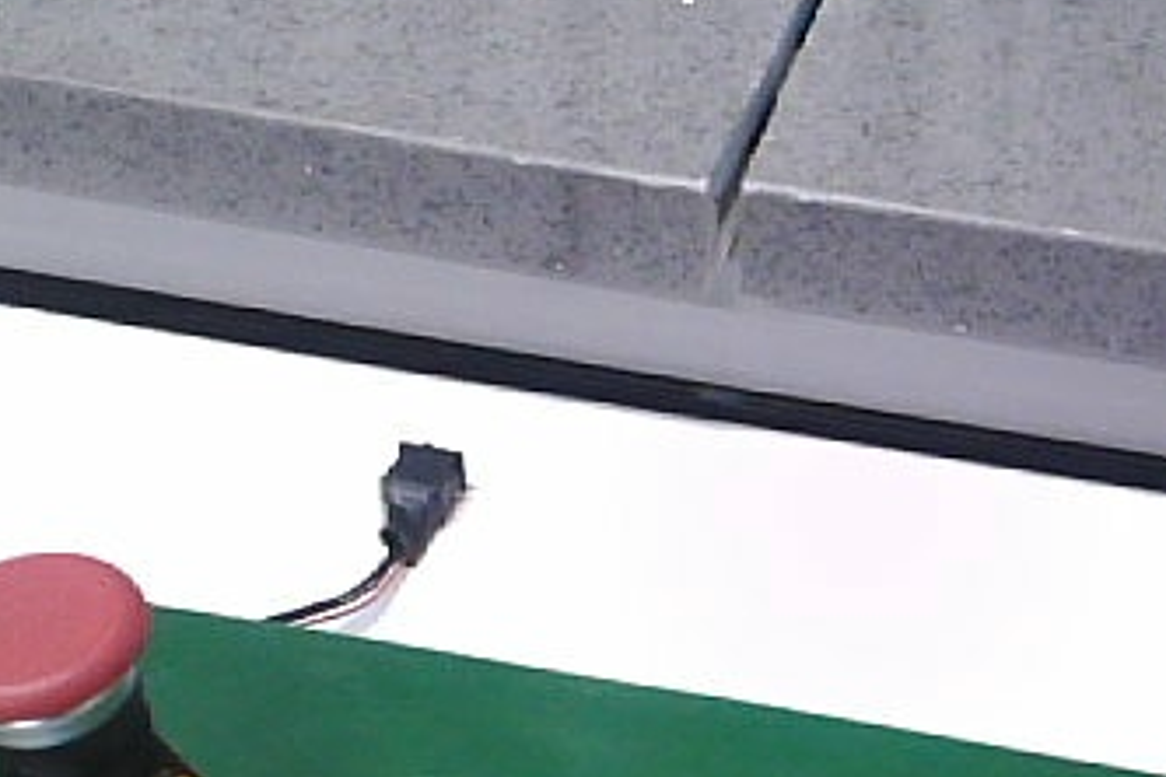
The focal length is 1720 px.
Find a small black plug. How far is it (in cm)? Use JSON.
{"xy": [425, 481], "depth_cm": 51.3}
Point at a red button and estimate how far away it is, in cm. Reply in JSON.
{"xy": [36, 631], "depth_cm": 29.0}
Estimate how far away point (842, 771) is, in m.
0.369
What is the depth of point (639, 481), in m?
0.537
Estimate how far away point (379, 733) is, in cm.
37.0
